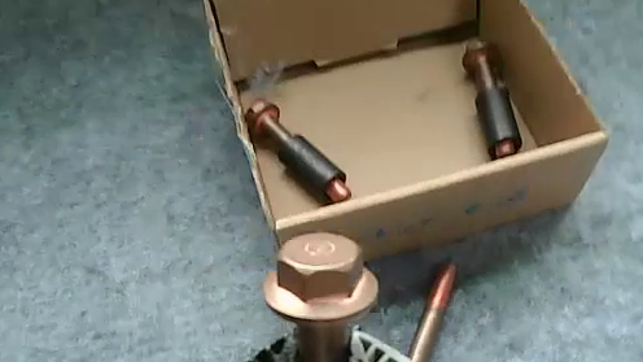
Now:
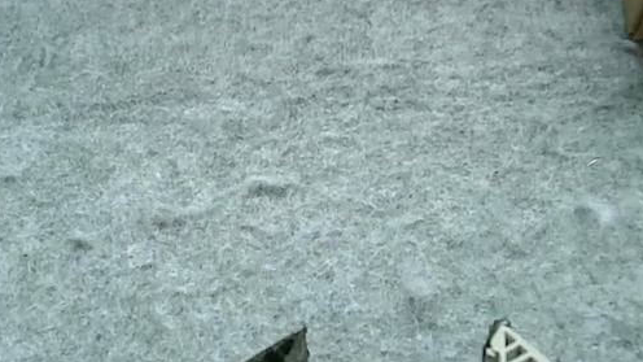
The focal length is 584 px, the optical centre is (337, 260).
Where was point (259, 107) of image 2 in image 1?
out of view
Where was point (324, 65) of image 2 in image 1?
[97, 331]
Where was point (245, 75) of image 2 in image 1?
[38, 349]
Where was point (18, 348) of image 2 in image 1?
out of view
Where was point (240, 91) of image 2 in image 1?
[35, 361]
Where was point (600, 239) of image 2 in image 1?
out of view
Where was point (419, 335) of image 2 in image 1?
out of view
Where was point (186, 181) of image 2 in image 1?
out of view
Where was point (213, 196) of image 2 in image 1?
out of view
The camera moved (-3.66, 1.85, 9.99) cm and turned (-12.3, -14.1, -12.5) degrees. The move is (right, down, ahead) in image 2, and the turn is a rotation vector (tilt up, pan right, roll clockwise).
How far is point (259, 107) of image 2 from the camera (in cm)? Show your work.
Match in image 1: out of view, so can't triangulate
Depth by eye ~ 19.3 cm
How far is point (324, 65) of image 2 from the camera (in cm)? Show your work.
Match in image 1: (97, 331)
Lens distortion: small
With the camera's turn undone = (97, 331) rotated by (12.3, 14.1, 12.5) degrees = (255, 170)
Parallax in y = 170 - 65 = 105 px
Pixels from centre = 170 - 260 = -90 px
Depth = (focal length * move down - pixels from centre * move ahead) / parallax = (584 * 1.85 - (-90) * 9.99) / 105 = (1080.4 - (-899.1)) / 105 = 1979.5 / 105 = 18.9 cm
